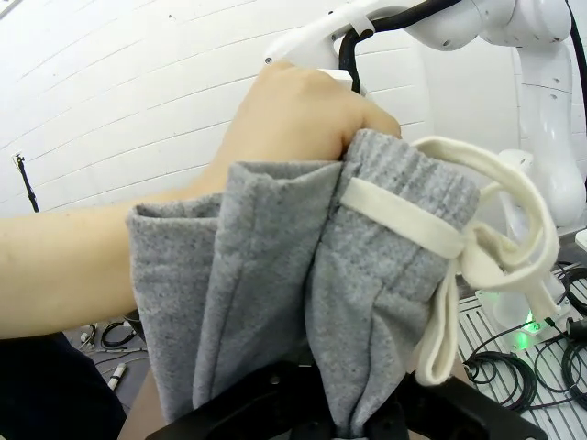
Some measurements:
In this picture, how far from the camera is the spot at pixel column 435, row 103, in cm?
147.1 centimeters
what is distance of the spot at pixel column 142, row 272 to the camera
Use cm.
7.6 centimeters
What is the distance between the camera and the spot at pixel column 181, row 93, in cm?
151.5 centimeters
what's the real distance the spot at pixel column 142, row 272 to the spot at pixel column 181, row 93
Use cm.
167.3 centimeters
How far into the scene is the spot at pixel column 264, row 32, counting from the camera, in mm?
1414 millimeters
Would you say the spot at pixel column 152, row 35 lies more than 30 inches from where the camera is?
Yes
